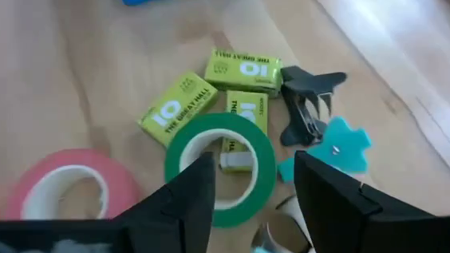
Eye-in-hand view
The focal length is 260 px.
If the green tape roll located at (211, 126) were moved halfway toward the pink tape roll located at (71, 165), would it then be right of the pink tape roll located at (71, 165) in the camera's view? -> yes
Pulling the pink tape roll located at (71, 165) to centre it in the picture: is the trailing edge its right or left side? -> left
